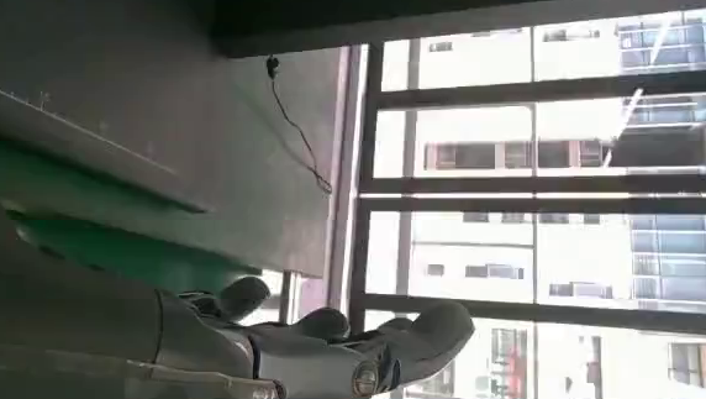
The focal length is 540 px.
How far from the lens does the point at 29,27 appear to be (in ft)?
0.985

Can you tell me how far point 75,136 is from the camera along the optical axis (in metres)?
0.340

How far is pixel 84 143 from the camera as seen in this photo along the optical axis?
347 mm

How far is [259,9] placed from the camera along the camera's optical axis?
479 mm

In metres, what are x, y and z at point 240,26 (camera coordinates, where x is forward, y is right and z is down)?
(0.485, -0.105, -0.160)

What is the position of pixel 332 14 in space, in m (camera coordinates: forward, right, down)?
(0.450, -0.018, -0.158)

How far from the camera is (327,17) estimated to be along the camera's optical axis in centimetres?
45.0

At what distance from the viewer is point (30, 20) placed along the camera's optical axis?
0.301 metres

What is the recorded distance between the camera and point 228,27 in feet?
1.608

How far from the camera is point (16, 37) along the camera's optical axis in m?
0.293

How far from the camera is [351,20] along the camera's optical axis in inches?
17.39

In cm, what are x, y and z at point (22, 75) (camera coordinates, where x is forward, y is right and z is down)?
(29.9, -19.2, -7.2)
